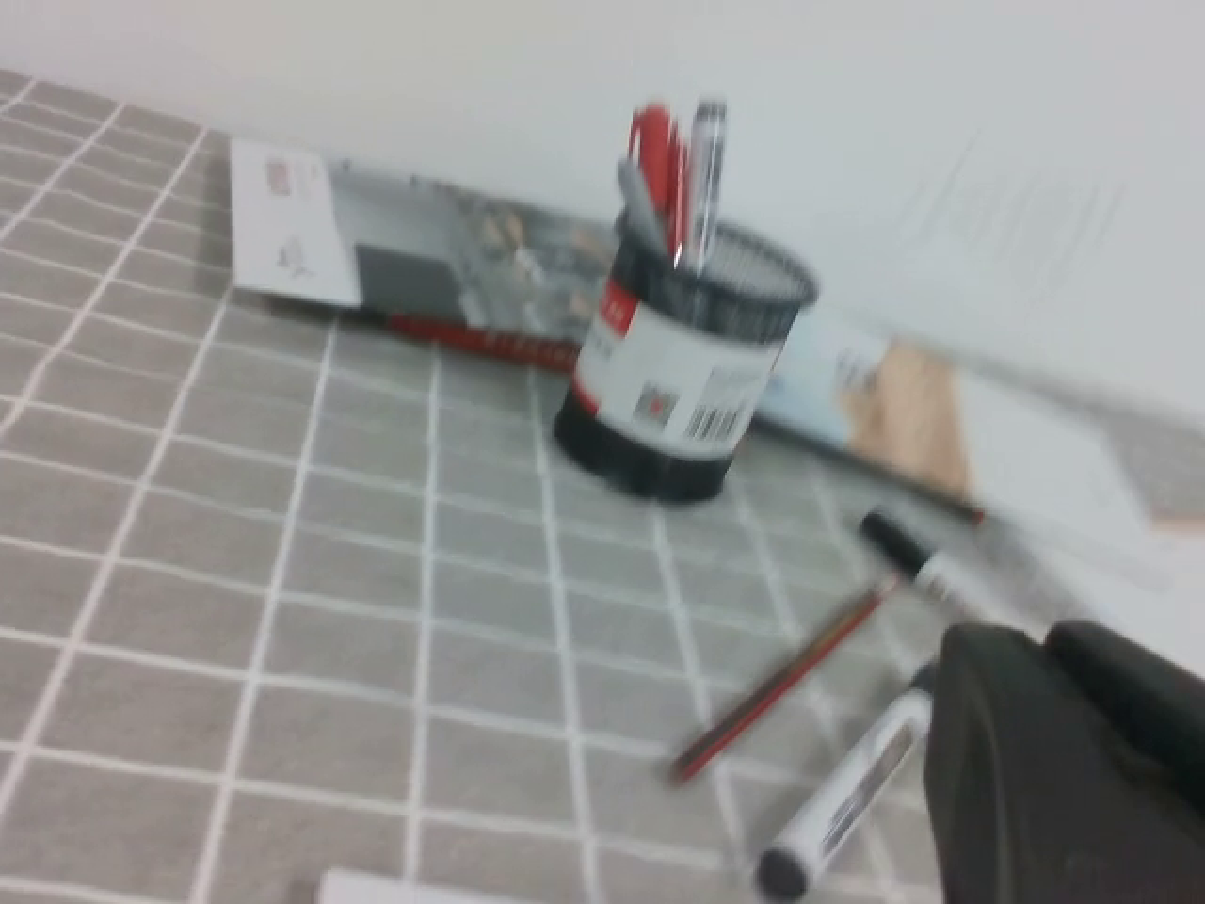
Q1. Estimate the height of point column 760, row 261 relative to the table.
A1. Approximately 9.4 cm

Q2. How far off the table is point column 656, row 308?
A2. Approximately 8.0 cm

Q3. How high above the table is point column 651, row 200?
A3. Approximately 10.9 cm

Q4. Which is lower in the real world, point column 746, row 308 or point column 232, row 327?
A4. Point column 232, row 327

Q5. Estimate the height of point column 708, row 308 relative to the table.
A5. Approximately 8.9 cm

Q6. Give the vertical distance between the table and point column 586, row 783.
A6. Approximately 0.0 cm

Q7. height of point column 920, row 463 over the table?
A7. Approximately 1.8 cm

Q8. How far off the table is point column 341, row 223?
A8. Approximately 1.8 cm

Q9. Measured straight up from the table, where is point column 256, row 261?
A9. Approximately 1.9 cm

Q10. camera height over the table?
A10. Approximately 23.1 cm

